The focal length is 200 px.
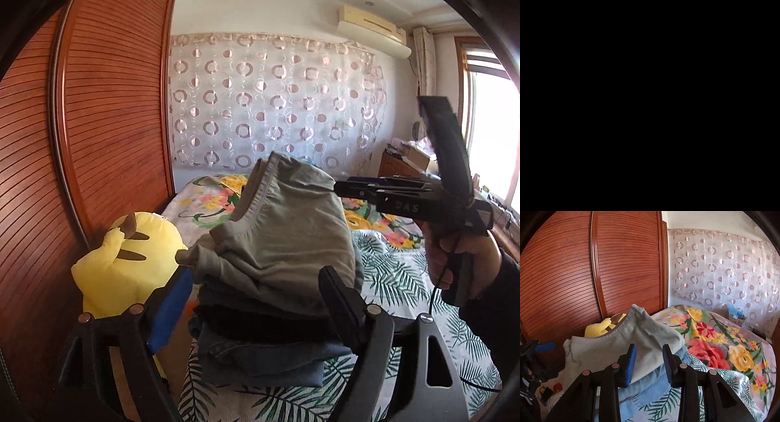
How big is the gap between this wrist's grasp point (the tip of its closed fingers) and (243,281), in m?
0.015

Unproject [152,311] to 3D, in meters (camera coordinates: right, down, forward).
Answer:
(-0.047, 0.042, 0.076)

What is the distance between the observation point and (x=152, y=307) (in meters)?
0.079

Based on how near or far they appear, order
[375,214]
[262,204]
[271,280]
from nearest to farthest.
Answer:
[271,280] < [262,204] < [375,214]

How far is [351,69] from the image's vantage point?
4.621 feet

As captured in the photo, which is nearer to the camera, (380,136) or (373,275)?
(373,275)

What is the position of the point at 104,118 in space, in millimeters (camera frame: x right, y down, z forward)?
(-517, -347, 478)

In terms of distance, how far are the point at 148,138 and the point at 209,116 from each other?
3.632 feet

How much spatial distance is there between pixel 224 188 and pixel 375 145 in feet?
5.710

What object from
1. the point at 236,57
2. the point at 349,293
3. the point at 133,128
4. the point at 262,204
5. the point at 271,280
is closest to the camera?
the point at 349,293

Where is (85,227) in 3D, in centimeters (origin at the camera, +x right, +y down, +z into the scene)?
(-52.5, 2.3, 45.7)

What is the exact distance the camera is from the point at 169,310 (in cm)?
8.6

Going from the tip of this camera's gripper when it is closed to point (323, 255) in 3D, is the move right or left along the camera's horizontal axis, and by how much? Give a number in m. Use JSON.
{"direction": "right", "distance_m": 0.055}

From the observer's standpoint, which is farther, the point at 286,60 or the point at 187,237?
the point at 286,60

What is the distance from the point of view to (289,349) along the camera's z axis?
148mm

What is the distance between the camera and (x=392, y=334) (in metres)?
0.052

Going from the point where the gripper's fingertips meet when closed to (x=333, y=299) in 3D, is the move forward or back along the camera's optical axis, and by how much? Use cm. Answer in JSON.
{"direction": "back", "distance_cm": 4.5}

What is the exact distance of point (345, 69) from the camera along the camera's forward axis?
1421mm

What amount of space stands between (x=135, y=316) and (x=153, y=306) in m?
0.011

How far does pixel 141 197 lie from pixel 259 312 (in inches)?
33.67

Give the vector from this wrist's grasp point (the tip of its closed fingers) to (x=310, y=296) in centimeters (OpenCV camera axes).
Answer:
(3.9, 2.0, 0.2)

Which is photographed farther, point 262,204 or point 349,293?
point 262,204

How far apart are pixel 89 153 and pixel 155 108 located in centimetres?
50.8

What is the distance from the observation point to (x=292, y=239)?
0.175m

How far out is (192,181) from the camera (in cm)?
120.9

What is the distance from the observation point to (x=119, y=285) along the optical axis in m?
0.325

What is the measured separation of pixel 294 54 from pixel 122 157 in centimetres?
175.3
